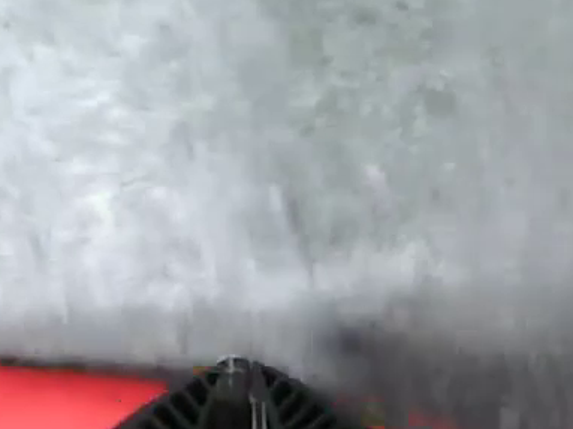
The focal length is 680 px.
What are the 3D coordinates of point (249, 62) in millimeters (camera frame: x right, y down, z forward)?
(-7, -29, 130)

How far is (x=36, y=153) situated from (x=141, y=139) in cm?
2.1

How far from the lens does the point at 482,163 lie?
137mm

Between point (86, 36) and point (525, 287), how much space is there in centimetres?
10.2

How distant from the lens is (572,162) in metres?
0.137

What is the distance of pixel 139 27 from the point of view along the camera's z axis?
0.421 ft

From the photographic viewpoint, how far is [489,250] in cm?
14.3

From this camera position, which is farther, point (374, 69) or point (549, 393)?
point (549, 393)

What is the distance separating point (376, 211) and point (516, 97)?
0.112ft

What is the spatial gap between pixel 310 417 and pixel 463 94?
67 mm

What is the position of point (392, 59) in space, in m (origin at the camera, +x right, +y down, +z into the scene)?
(0.020, -0.029, 0.130)

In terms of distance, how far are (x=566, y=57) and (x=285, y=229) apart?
2.46 inches

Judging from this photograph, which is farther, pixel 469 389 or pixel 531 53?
pixel 469 389

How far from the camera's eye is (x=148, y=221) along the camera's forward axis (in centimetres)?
14.1

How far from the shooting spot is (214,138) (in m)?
0.135

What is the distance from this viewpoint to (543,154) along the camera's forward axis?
136 mm

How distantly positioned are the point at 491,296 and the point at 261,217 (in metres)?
0.052

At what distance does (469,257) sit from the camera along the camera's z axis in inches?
5.65

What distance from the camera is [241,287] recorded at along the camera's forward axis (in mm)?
146

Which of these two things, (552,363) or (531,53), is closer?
(531,53)

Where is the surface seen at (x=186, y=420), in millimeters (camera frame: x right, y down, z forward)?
(-16, 34, 110)
